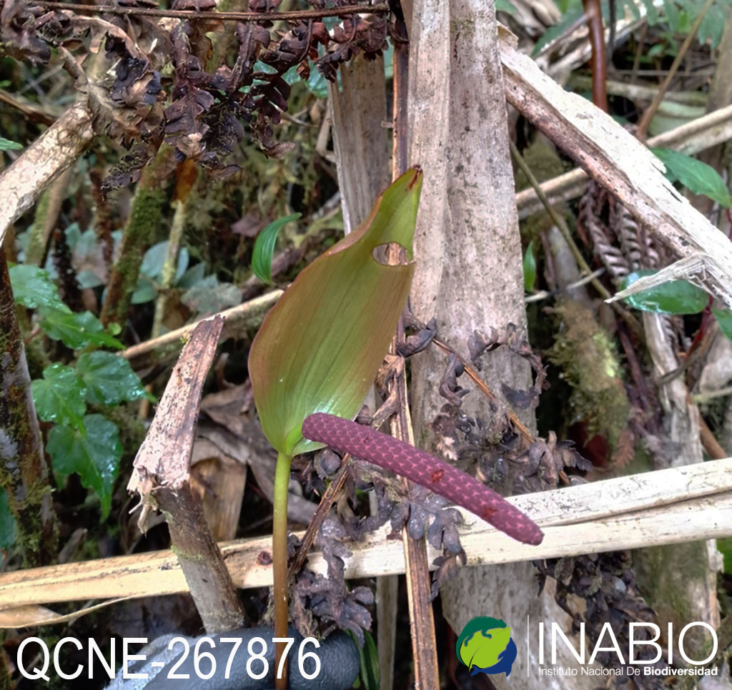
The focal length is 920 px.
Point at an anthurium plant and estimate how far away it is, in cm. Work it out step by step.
Pixel: (344, 368)
Opposite edges: (285, 683), (377, 200)
Size in pixels = sqrt((377 - 285)**2 + (683 - 200)**2) = 492 px
True size ~ 17.3 cm
Depth = focal length * true size / size in pixels = 920 * 17.3 / 492 = 32.3 cm
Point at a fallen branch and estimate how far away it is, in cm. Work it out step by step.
Pixel: (176, 483)
Opposite edges: (197, 325), (209, 633)
Size in pixels = sqrt((209 - 197)**2 + (633 - 325)**2) = 308 px
True size ~ 11.5 cm
Depth = focal length * true size / size in pixels = 920 * 11.5 / 308 = 34.4 cm
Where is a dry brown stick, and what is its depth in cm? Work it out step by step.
Pixel: (402, 420)
Opposite edges: (402, 26), (422, 687)
Size in pixels = sqrt((422 - 402)**2 + (687 - 26)**2) = 661 px
True size ~ 25.6 cm
Depth = focal length * true size / size in pixels = 920 * 25.6 / 661 = 35.6 cm
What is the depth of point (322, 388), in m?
0.33
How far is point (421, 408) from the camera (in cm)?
40.6
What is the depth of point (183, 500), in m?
0.33
